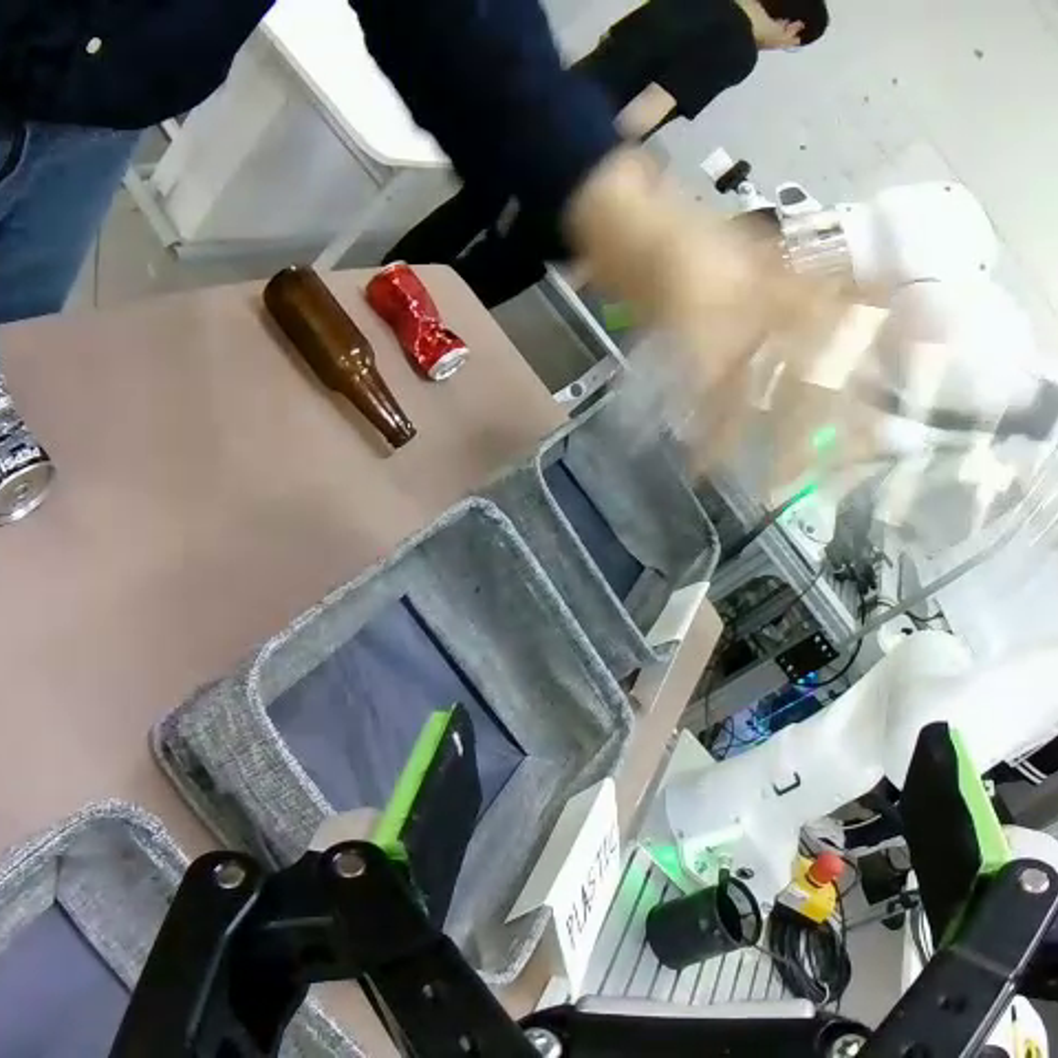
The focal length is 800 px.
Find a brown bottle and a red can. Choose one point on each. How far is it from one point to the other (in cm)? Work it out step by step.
Brown bottle: at (325, 336), depth ≈ 67.5 cm
Red can: at (400, 296), depth ≈ 81.1 cm
Offset across the image ≈ 8.4 cm
Depth offset = 81.1 − 67.5 = 13.6 cm
Total distance = √(offset across the image² + depth offset²) = √(8.4² + 13.6²) = 16.0 cm
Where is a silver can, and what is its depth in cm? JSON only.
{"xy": [7, 463], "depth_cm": 36.5}
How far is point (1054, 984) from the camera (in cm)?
8.5
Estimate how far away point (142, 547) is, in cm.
47.4
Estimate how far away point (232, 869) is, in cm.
9.1
